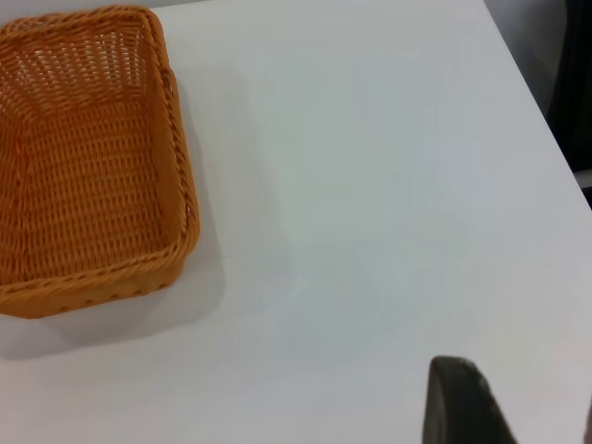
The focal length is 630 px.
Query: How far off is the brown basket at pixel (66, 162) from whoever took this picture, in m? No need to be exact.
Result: The camera is 0.60 meters from the brown basket at pixel (66, 162).
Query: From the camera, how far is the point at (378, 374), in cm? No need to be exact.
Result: It's 48 centimeters away.
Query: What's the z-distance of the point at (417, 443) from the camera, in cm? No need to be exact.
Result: About 45 centimeters.
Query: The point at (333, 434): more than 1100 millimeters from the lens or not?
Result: no
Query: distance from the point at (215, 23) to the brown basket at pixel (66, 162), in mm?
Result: The distance is about 233 millimeters.
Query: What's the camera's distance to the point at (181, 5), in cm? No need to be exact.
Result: It's 72 centimeters away.
